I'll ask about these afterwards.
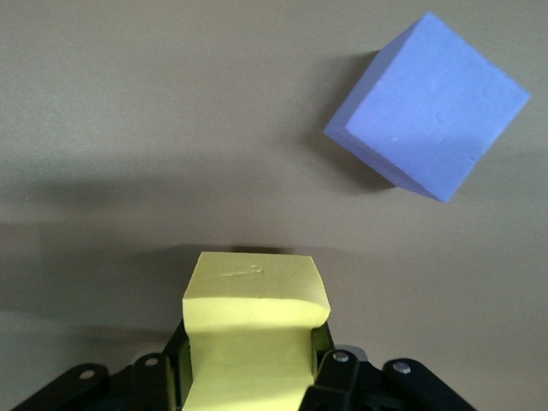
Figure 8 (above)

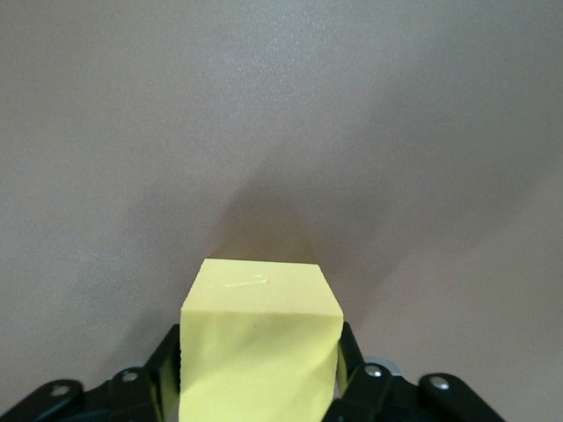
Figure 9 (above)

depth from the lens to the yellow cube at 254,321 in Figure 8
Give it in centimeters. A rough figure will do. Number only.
13
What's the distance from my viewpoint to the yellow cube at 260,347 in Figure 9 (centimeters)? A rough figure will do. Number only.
13
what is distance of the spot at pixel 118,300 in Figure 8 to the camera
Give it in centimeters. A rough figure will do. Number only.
22
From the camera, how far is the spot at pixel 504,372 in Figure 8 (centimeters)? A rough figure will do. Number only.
24
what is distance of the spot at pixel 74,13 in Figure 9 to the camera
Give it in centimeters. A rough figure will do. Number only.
16
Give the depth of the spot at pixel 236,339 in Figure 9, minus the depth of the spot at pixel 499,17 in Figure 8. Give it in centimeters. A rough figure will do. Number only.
-7
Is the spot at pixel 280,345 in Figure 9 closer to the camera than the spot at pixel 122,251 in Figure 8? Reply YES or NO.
YES.
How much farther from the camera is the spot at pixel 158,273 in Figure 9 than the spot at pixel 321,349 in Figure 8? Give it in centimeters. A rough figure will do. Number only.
6
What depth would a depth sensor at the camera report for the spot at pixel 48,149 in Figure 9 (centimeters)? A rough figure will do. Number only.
17
